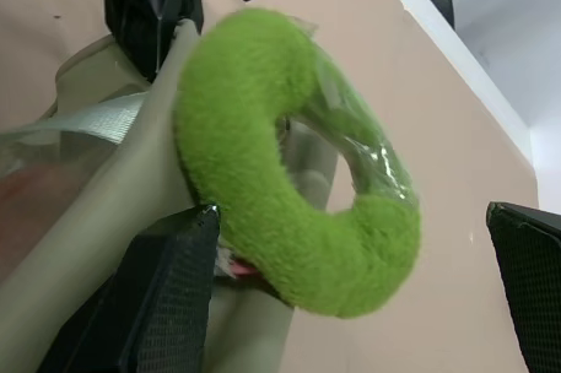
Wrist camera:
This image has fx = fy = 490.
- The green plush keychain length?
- 0.078 metres.
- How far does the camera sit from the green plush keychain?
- 0.113 metres.
